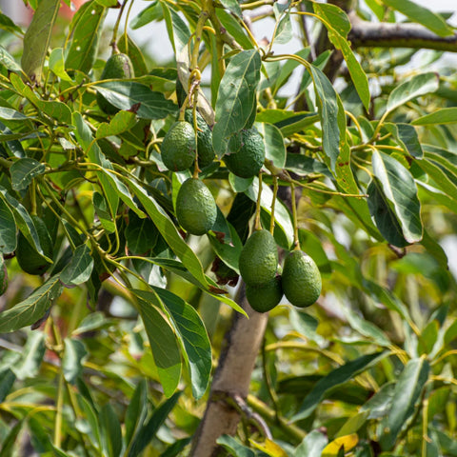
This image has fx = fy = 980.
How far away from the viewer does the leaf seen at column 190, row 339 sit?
About 1.37 meters from the camera.
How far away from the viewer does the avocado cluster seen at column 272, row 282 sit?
About 1.45 meters from the camera.
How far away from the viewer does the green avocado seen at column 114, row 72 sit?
About 1.54 meters from the camera.
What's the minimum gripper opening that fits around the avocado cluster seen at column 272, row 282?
That'd be about 0.13 meters.
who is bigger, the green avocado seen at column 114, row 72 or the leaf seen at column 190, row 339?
bigger is the leaf
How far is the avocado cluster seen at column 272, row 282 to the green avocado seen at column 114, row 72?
My estimate is 0.42 meters.
